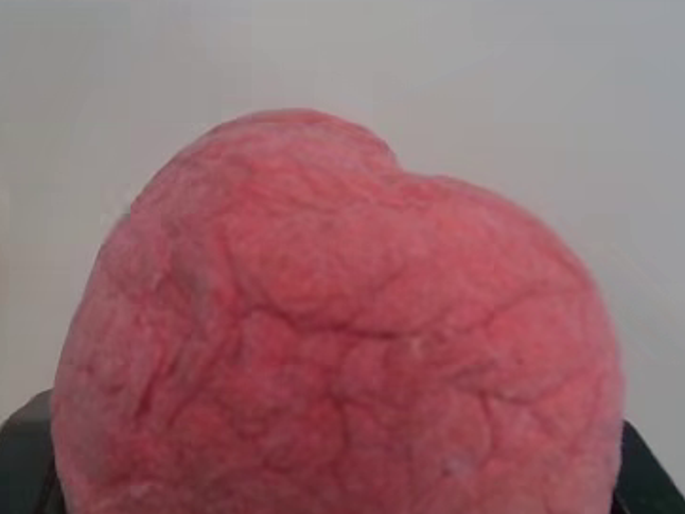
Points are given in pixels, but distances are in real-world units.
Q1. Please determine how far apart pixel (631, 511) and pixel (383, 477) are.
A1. 26 mm

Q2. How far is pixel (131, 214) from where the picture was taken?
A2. 70 mm

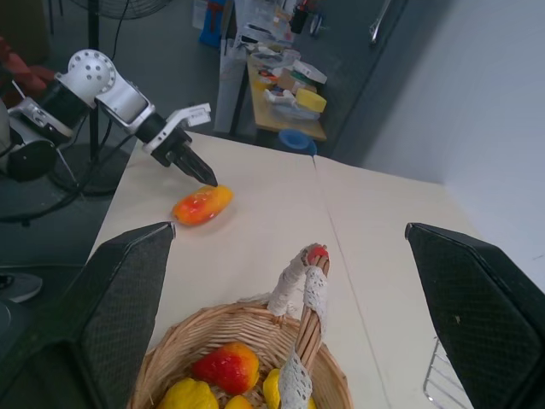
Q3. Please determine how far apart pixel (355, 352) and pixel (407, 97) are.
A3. 989 mm

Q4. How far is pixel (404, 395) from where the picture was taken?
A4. 409 mm

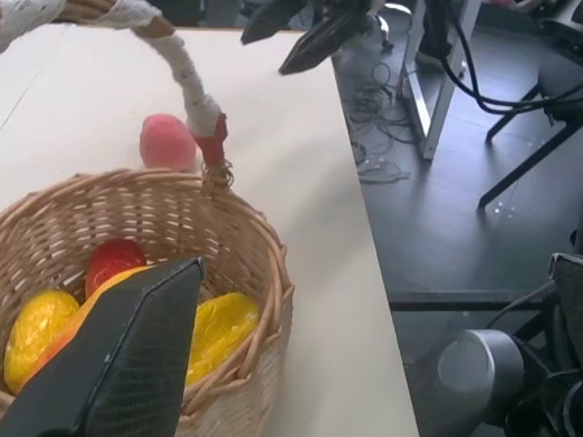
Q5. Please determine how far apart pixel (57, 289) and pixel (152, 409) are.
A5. 326 mm

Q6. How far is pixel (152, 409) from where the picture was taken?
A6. 73 mm

